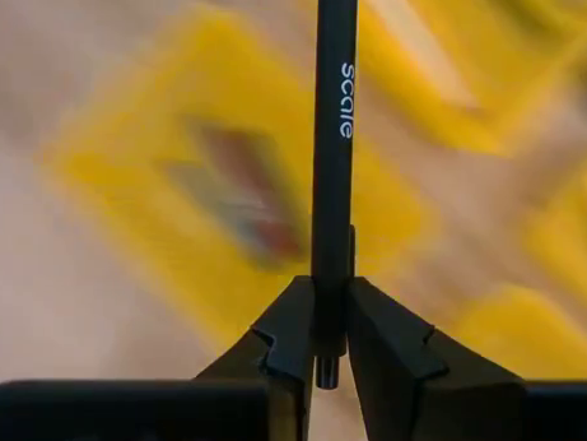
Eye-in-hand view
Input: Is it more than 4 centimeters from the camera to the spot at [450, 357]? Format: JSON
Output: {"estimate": true}
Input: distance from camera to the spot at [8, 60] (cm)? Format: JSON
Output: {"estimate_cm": 24.7}
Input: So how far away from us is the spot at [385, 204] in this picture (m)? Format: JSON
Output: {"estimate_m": 0.252}
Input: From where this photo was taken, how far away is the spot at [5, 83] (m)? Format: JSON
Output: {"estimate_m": 0.246}
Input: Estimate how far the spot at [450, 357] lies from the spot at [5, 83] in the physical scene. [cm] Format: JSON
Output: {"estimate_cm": 28.7}
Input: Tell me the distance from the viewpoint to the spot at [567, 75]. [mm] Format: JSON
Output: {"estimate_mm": 230}
